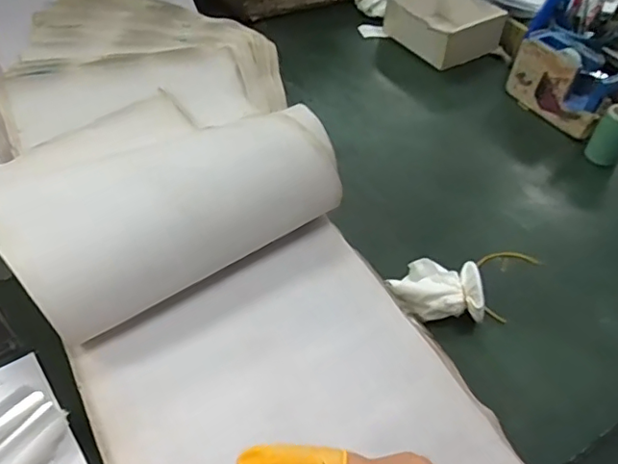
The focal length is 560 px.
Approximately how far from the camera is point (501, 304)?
512 mm

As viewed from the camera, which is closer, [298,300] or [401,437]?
[401,437]

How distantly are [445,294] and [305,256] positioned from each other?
4.99 inches

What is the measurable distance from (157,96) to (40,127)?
0.125 metres

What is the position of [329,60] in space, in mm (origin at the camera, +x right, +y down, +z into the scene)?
(29, -241, 805)

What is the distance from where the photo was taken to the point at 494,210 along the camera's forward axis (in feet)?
2.054

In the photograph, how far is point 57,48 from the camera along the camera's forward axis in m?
0.621

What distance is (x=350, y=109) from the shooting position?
737 mm

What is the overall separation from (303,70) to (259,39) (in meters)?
0.076

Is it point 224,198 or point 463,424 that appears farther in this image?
point 224,198

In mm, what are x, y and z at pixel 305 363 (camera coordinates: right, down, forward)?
(-3, 98, 413)

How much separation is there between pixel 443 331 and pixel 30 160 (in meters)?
0.429

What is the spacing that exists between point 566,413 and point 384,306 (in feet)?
0.569

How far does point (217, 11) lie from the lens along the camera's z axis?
911 millimetres

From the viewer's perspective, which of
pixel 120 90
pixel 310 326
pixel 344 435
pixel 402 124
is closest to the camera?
pixel 344 435

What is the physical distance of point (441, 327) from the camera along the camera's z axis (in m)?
0.500

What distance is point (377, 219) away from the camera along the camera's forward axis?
60.1cm

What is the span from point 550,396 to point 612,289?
14.2 cm

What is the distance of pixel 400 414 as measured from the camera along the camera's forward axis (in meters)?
0.396

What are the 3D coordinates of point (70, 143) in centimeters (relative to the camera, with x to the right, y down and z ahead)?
(-24.3, -8.9, 57.7)

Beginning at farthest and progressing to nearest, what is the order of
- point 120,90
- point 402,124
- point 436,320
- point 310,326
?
point 402,124 → point 120,90 → point 436,320 → point 310,326

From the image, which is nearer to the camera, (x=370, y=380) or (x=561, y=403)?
(x=370, y=380)

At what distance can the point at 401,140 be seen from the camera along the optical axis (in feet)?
2.280
